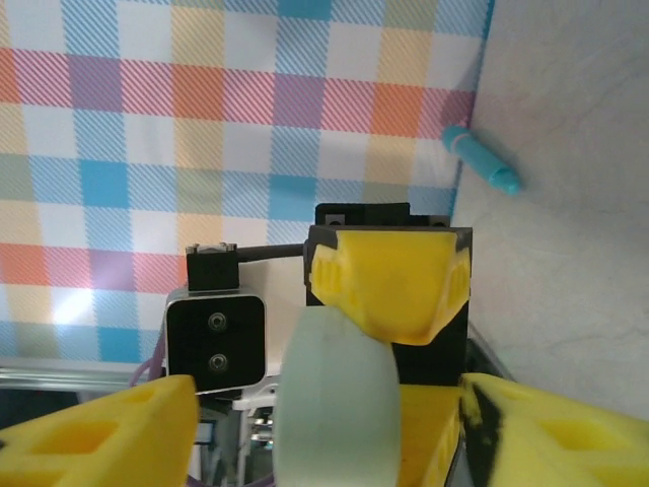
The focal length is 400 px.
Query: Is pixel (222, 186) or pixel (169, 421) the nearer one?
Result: Pixel (169, 421)
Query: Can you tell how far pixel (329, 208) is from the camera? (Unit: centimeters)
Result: 17.9 cm
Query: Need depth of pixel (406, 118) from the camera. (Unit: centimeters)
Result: 71.4 cm
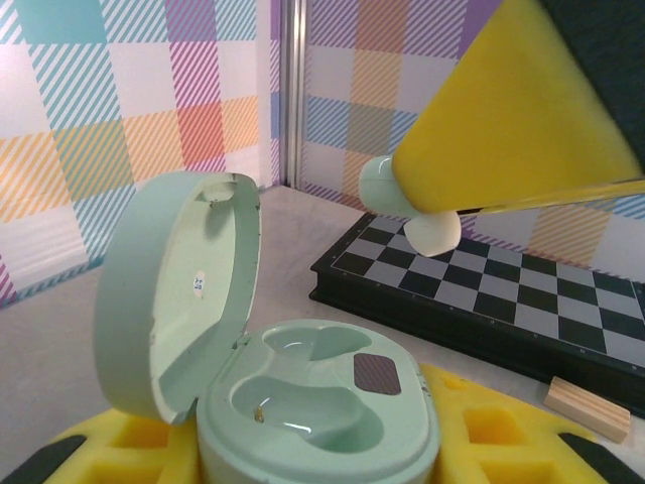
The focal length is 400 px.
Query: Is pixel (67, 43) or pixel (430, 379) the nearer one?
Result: Pixel (430, 379)
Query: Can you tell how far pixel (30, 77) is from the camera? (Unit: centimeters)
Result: 41.3 cm
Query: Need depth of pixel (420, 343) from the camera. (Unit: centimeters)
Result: 41.4 cm
